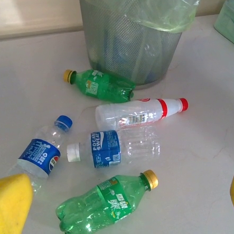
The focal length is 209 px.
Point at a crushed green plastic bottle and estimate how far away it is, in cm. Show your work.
Location: (101, 83)
Opposite edges: (64, 74), (132, 94)
Span in pixels = sqrt((132 - 64)**2 + (94 - 74)**2) = 71 px
Real span ~ 16.2 cm
Depth = focal length * real span / span in pixels = 209 * 16.2 / 71 = 47.7 cm
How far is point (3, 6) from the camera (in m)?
0.538
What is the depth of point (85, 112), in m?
0.455
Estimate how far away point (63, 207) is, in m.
0.298
